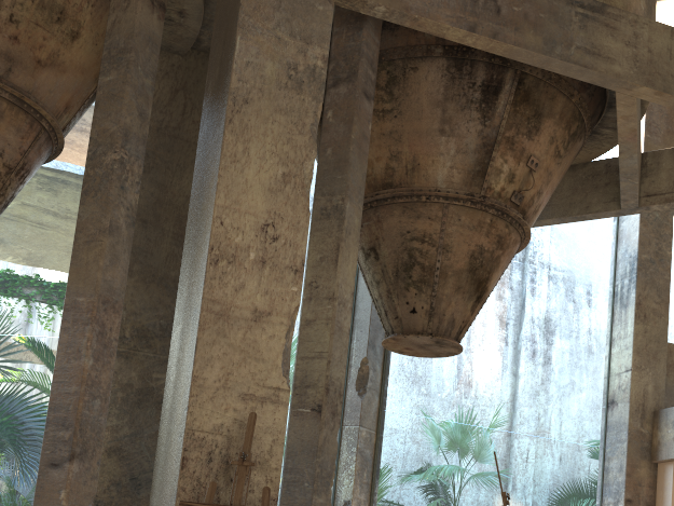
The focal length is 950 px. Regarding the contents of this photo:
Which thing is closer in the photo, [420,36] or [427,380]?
[420,36]

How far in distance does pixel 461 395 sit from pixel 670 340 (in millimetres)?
15007

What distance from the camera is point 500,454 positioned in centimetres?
5083

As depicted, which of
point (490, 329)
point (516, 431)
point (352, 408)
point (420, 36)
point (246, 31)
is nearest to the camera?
point (246, 31)

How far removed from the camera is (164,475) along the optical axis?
5975 mm

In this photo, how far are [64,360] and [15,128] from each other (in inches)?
92.3

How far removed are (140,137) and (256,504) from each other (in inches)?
133

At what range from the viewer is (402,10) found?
803 centimetres

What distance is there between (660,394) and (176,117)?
7.57 meters

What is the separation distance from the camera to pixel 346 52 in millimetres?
8511

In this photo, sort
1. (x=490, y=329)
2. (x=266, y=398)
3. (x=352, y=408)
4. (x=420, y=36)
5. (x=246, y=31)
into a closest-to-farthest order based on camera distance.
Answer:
(x=266, y=398), (x=246, y=31), (x=420, y=36), (x=352, y=408), (x=490, y=329)

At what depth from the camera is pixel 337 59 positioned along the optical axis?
28.0ft

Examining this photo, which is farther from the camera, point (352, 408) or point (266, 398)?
point (352, 408)

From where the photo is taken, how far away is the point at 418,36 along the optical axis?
910 centimetres

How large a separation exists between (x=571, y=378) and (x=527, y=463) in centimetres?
587

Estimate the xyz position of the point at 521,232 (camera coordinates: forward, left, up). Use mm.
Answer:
(9693, -1838, 189)

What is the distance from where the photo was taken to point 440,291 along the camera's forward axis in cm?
928

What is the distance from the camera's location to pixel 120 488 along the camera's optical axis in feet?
29.4

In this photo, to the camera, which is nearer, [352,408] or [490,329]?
[352,408]

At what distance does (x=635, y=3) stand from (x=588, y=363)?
5043 cm

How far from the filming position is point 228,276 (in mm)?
5940

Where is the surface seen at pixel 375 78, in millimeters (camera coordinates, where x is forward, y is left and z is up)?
(8658, -334, 1475)

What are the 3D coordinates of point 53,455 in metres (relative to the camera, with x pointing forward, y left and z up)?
(6.71, 2.06, -1.45)
